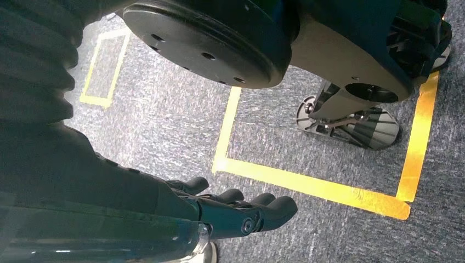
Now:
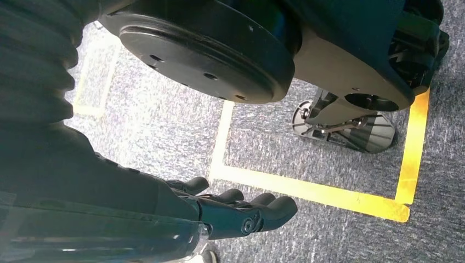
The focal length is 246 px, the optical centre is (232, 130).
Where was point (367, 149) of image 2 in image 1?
[370, 146]
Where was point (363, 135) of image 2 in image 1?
[367, 131]
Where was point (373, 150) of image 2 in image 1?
[376, 147]
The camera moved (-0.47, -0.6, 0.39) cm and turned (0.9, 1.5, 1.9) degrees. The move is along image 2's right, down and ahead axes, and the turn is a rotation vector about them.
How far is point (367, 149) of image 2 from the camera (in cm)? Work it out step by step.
In image 1: (370, 146)
Lens distortion: small
With the camera's turn undone = (370, 146) rotated by (-0.9, -1.5, -1.9) degrees = (362, 145)
Disparity in x = 362 - 367 = -5 px, too small to triangulate
Estimated depth ≈ 38.2 cm
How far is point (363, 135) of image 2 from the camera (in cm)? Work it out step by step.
In image 1: (367, 131)
Lens distortion: small
With the camera's turn undone = (367, 131) rotated by (-0.9, -1.5, -1.9) degrees = (359, 131)
Disparity in x = 359 - 363 = -4 px, too small to triangulate
Estimated depth ≈ 38.2 cm
